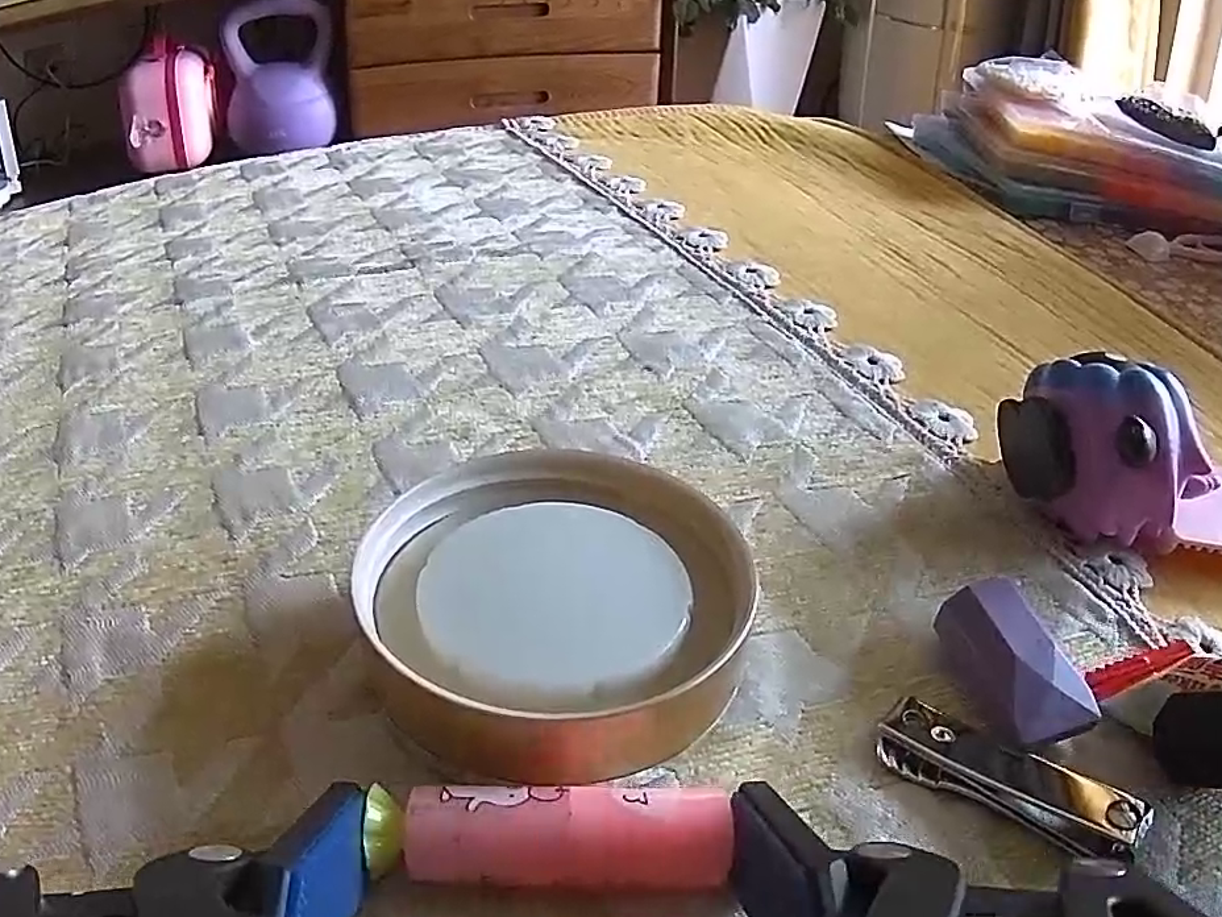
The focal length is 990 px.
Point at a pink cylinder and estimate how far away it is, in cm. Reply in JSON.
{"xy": [468, 834], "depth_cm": 15.1}
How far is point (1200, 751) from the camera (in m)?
0.154
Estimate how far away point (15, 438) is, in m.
0.261
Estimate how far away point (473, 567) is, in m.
0.189
